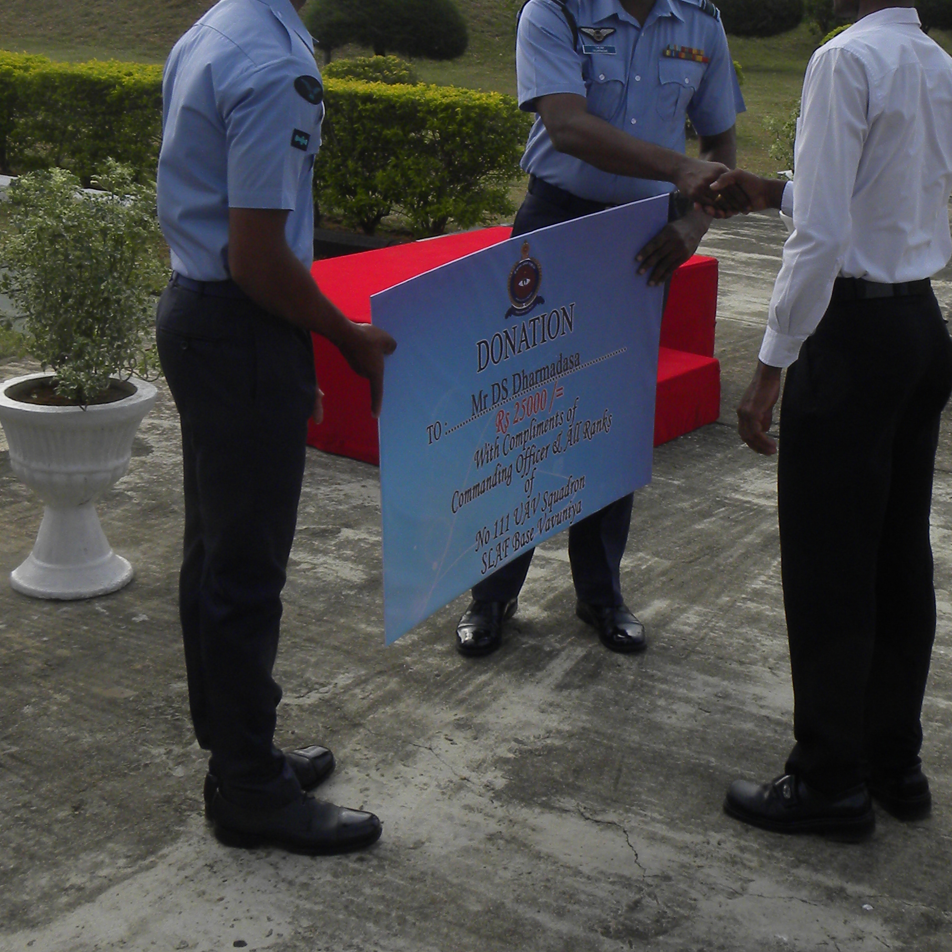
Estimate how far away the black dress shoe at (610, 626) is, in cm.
372.7
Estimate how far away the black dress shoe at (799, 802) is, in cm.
293.2
